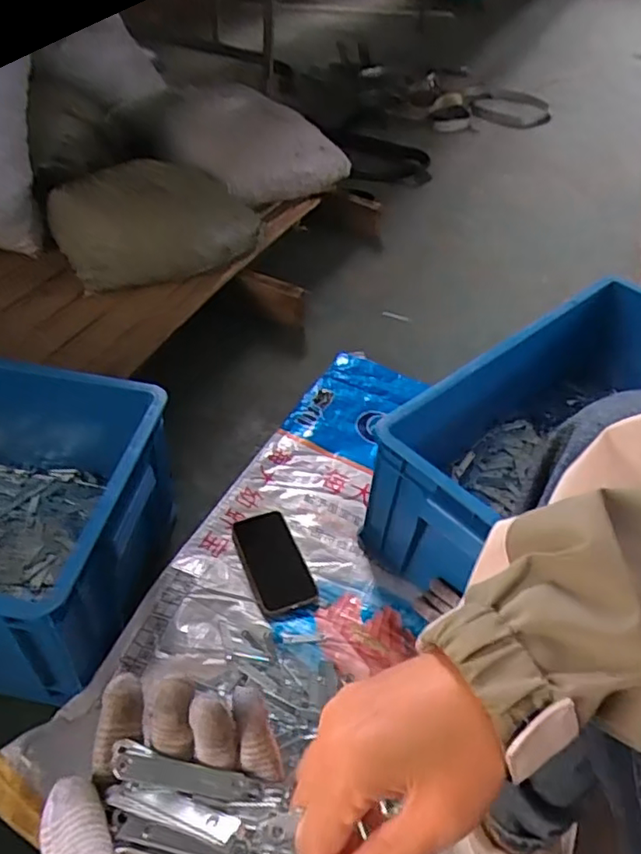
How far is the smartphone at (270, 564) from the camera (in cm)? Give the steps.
Opposite edges: (256, 515), (293, 611)
Actual size across the line of sight ≈ 13.5 cm
Size in the image = √((293 − 256)² + (611 − 515)²) = 103 px
Focal length ≈ 600 px
Distance = focal length × actual size ÷ size in the image = 600 × 13.5 ÷ 103 = 78.6 cm
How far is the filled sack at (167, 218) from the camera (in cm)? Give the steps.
Opposite edges: (55, 242), (255, 212)
Actual size across the line of sight ≈ 38.1 cm
Size in the image = √((255 − 55)² + (242 − 212)²) = 202 px
Distance = focal length × actual size ÷ size in the image = 600 × 38.1 ÷ 202 = 113.2 cm
